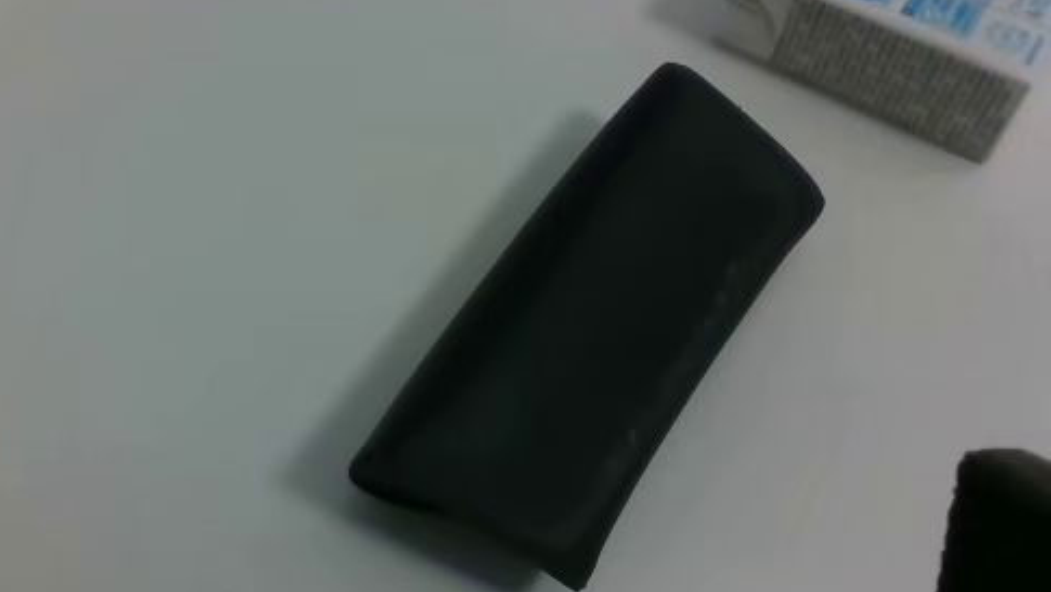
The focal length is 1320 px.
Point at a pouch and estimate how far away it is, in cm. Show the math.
Location: (590, 324)
Edge pixels: (496, 260), (696, 386)
Apparent span = √((696 − 496)² + (386 − 260)²) = 236 px
True span ≈ 7.0 cm
Depth = focal length × true span / apparent span = 1320 × 7.0 / 236 = 39.2 cm
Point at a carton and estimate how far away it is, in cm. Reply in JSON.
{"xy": [893, 9], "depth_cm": 45.3}
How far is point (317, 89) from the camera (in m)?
0.477
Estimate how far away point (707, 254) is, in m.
0.399
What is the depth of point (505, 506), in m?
0.357
